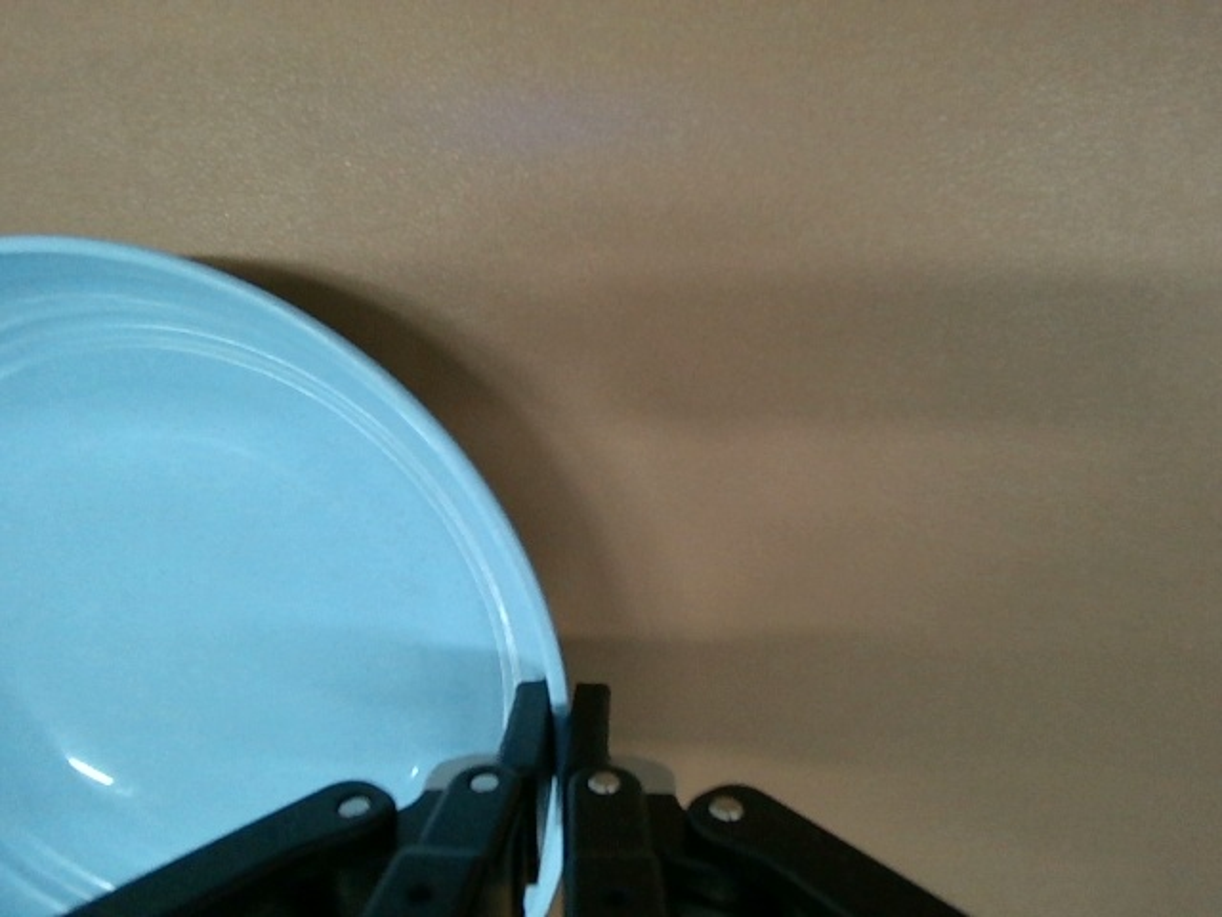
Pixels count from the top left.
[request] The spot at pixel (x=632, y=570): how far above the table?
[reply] 0.000 metres
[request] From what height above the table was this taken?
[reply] 0.154 metres
